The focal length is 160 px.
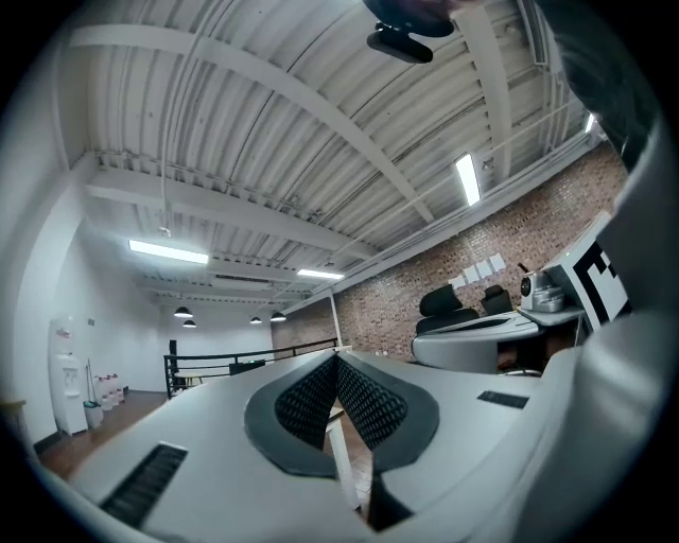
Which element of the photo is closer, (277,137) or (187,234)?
(277,137)

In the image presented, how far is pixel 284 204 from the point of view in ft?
7.37

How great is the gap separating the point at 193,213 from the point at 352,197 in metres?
2.26

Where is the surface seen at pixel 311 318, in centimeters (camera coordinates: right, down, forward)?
(-92.0, 201.1, 591.2)

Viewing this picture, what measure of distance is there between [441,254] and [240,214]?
3.80 metres

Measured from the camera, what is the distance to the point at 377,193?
2.44 metres

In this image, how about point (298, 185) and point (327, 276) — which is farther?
point (327, 276)

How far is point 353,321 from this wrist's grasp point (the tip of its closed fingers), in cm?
476.7

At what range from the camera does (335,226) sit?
3086 millimetres

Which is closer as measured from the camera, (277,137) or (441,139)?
(277,137)

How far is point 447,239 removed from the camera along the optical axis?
10.026ft

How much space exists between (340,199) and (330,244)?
866 millimetres

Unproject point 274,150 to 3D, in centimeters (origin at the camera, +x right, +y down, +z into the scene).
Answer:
(-68.4, -130.4, 149.7)

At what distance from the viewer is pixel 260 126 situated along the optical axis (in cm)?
121.6

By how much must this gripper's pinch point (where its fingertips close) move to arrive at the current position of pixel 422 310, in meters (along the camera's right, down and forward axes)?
(0.654, 0.281, 0.992)

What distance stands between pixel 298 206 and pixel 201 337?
6135 mm

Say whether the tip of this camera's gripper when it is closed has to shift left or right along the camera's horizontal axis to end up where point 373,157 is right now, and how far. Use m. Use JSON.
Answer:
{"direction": "right", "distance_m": 0.412}

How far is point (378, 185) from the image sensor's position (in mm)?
2276

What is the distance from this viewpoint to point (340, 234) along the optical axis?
325.7cm

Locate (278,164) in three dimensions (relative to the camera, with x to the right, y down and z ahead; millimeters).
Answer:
(-683, -1222, 1678)

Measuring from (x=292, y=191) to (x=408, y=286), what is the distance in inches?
124.87

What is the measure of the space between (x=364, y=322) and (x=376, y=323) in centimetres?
37.3

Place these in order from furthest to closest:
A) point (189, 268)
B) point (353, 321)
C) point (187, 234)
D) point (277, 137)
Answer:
point (353, 321) > point (189, 268) > point (187, 234) > point (277, 137)

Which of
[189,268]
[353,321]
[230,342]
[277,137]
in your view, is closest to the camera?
[277,137]

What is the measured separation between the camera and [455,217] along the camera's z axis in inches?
107.89

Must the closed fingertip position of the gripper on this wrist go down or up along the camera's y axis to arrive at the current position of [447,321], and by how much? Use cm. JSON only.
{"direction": "down", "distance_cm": 31.0}

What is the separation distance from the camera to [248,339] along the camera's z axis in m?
5.71
